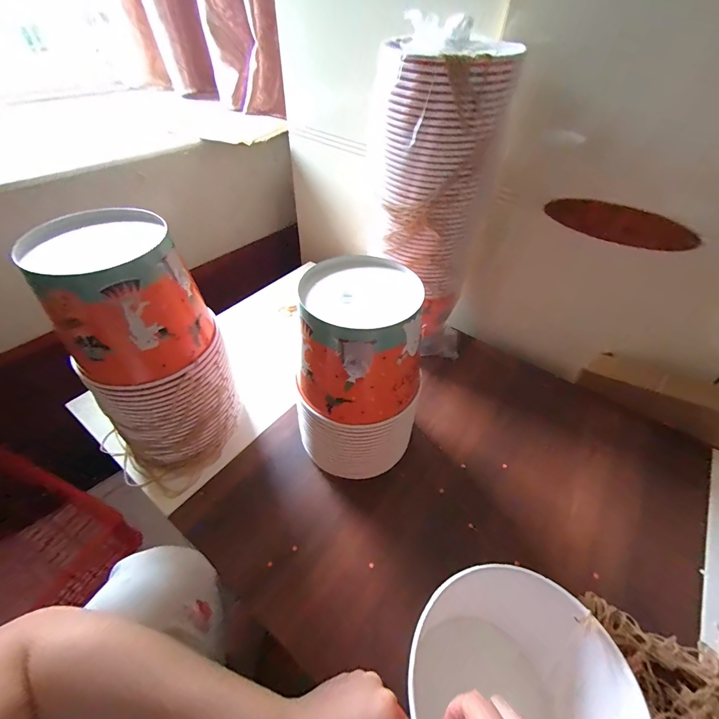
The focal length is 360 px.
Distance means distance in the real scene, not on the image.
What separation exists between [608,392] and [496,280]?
1.177ft

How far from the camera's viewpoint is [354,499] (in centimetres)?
48.0

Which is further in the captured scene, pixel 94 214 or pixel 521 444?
pixel 521 444

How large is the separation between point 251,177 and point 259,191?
0.185ft

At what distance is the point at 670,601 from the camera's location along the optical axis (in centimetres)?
41.0

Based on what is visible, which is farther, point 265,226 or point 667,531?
point 265,226

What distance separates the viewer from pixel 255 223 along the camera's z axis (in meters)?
1.07

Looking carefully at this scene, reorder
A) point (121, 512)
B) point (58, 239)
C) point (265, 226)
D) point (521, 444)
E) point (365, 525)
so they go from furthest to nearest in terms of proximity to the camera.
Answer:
point (265, 226)
point (121, 512)
point (521, 444)
point (365, 525)
point (58, 239)

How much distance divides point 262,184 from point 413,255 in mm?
656

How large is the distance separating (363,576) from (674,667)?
31.7cm

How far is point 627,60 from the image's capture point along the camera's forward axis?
0.69 meters

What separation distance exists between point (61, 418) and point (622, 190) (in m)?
1.37

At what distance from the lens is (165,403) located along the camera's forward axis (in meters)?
0.42

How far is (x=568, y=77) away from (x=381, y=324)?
2.474 feet

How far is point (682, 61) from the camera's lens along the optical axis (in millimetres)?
685

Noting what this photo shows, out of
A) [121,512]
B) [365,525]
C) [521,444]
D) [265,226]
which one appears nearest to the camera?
[365,525]

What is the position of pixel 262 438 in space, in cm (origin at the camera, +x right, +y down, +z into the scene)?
(-14.7, 11.9, 53.8)

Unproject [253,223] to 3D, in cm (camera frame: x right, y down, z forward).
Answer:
(-31.5, -40.5, 106.0)

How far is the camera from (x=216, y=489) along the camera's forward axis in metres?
0.48

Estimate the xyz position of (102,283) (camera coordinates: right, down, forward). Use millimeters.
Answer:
(-225, -67, 313)

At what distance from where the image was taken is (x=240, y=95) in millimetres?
1029

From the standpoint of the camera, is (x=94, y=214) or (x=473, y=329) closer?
(x=94, y=214)

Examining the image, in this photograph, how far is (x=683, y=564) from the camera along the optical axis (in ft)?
1.44
